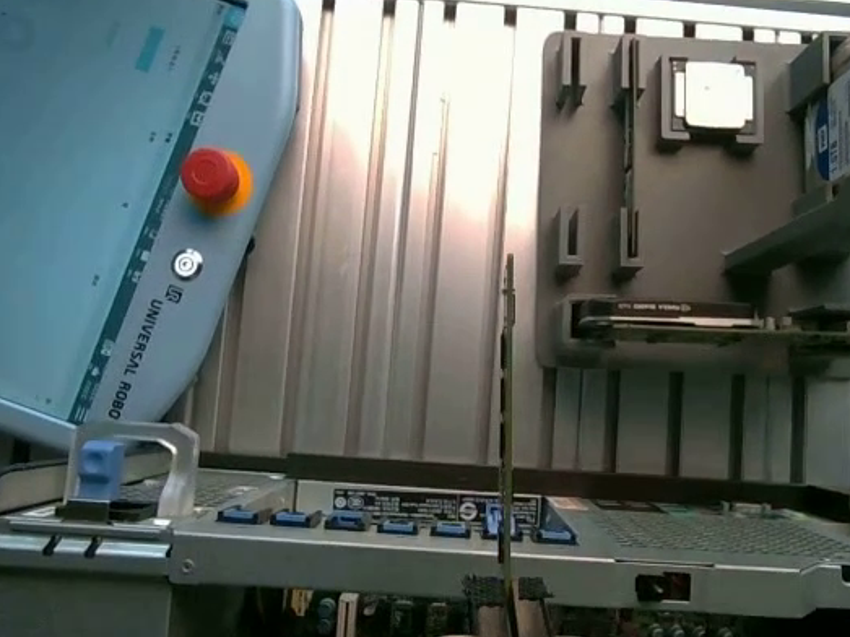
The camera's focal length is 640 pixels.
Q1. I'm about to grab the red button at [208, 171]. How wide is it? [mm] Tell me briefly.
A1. The red button at [208, 171] measures 31 mm across.

